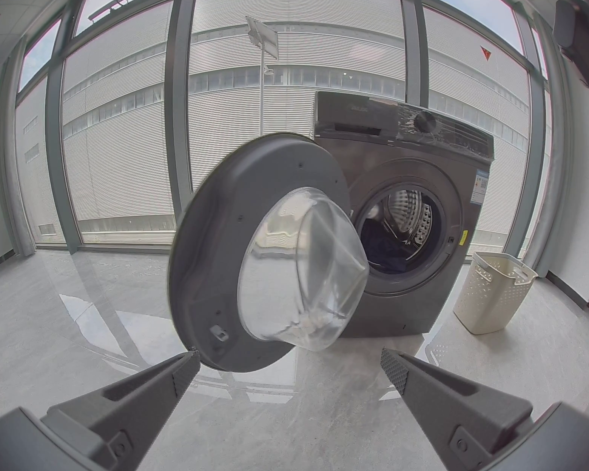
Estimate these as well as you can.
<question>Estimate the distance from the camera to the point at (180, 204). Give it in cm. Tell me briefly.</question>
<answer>The scene depth at the point at (180, 204) is 114.2 cm.</answer>
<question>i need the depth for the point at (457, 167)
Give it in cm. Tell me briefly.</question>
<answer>The point at (457, 167) sits 46.6 cm from the camera.</answer>
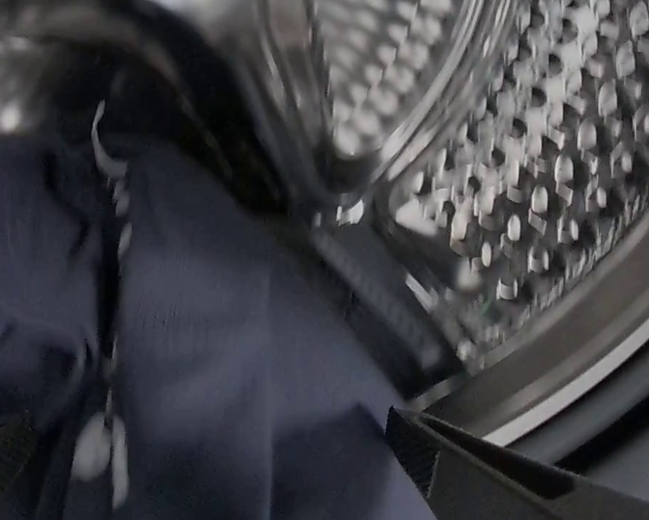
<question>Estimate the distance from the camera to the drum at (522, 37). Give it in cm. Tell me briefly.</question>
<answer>The scene depth at the drum at (522, 37) is 25.1 cm.</answer>
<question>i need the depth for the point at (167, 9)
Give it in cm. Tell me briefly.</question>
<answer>The point at (167, 9) sits 15.3 cm from the camera.</answer>
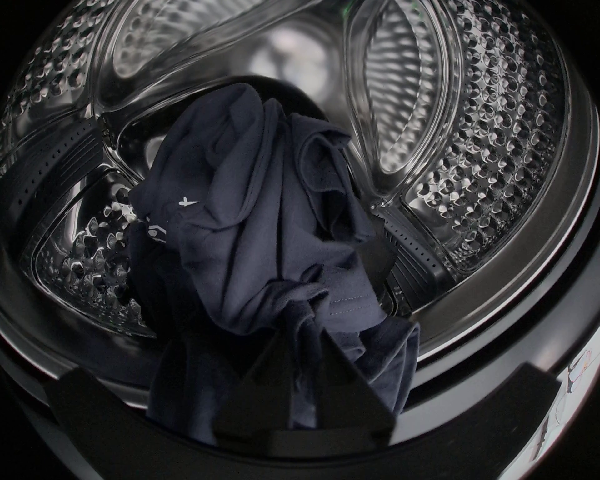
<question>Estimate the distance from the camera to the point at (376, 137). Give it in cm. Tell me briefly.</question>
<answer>The scene depth at the point at (376, 137) is 18.2 cm.</answer>
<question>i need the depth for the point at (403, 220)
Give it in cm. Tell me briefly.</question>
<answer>The point at (403, 220) sits 22.0 cm from the camera.</answer>
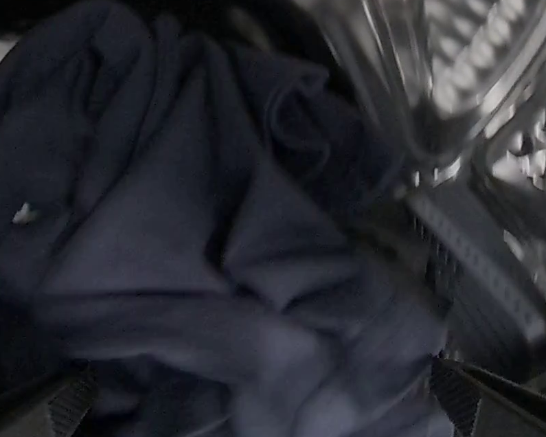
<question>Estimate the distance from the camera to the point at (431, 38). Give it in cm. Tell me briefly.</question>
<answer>The scene depth at the point at (431, 38) is 20.5 cm.</answer>
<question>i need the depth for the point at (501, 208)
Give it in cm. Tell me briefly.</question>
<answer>The point at (501, 208) sits 25.0 cm from the camera.</answer>
